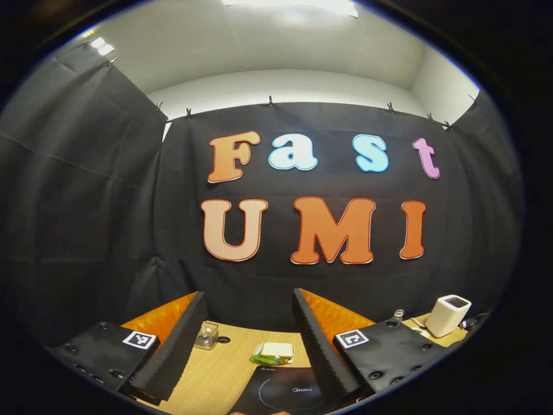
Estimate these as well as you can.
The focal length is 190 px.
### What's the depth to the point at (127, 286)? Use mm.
approximately 473 mm

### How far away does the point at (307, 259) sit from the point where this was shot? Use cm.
approximately 70.6 cm

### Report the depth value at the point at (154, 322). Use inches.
approximately 2.8 in

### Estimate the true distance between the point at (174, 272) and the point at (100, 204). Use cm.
approximately 50.4 cm

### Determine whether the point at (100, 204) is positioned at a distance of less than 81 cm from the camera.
yes

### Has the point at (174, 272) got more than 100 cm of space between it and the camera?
no

